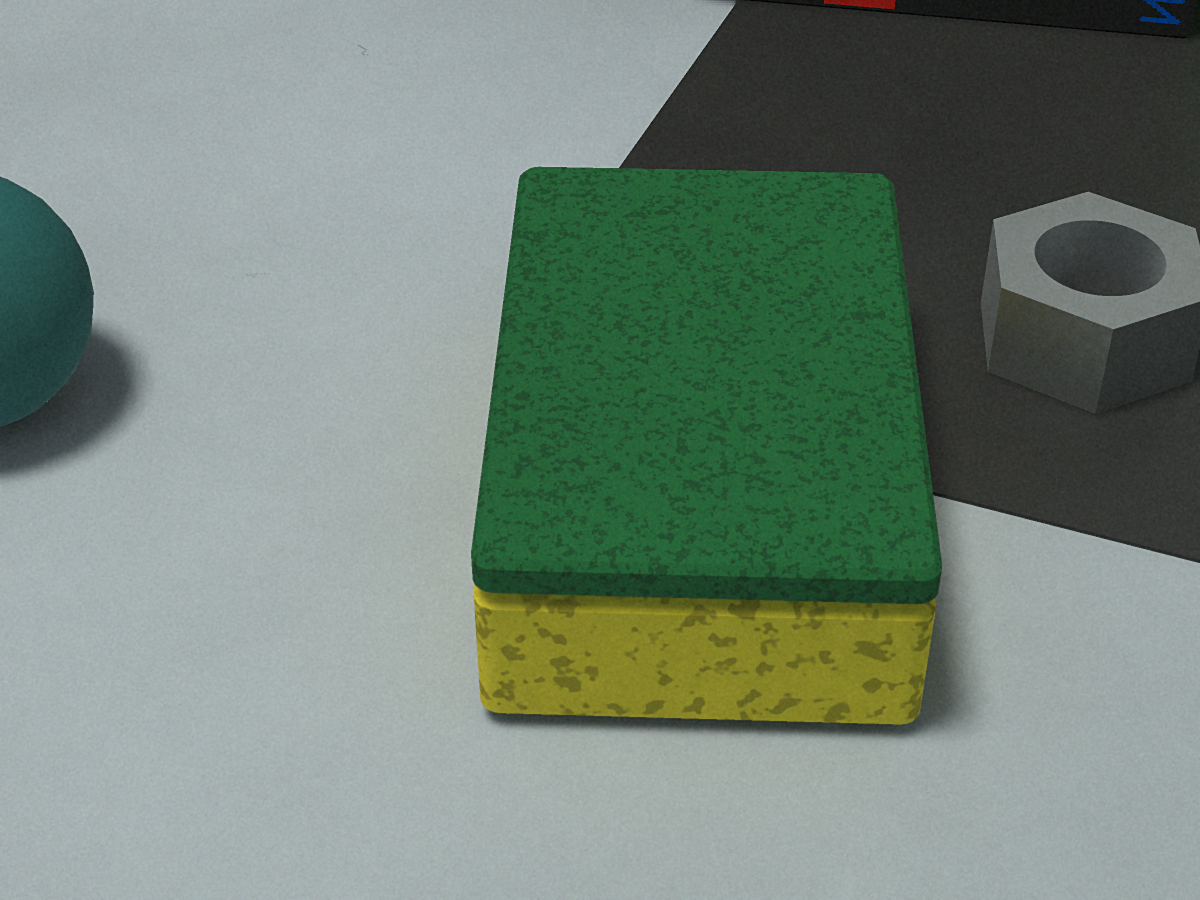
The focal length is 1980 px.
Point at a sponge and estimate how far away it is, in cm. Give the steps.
Location: (705, 453)
Opposite edges: (486, 438), (927, 449)
Size in pixels = sqrt((927 - 486)^2 + (449 - 438)^2) = 441 px
Real size ≈ 5.8 cm
Distance from the camera = focal length * real size / size in pixels = 1980 * 5.8 / 441 = 26.0 cm
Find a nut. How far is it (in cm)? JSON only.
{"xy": [1085, 329], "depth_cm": 30.1}
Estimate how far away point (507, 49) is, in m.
0.396
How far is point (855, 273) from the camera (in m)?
0.288
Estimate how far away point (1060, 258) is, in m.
0.323
